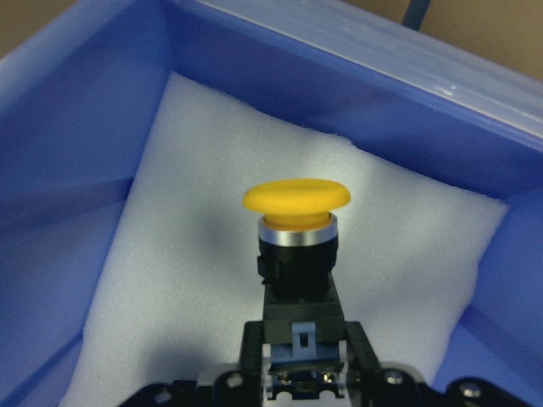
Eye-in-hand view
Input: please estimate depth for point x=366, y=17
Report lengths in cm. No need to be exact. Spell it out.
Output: Sixteen centimetres.
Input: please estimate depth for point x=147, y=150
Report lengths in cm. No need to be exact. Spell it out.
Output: Nineteen centimetres.
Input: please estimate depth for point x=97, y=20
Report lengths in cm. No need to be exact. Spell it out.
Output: Twelve centimetres.
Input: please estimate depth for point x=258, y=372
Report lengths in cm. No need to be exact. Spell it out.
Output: Twelve centimetres.
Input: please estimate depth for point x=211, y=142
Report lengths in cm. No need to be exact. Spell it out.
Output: Nineteen centimetres.
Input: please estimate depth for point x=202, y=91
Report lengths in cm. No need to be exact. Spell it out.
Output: Eighteen centimetres.
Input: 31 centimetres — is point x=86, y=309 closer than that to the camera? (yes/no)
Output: Yes.
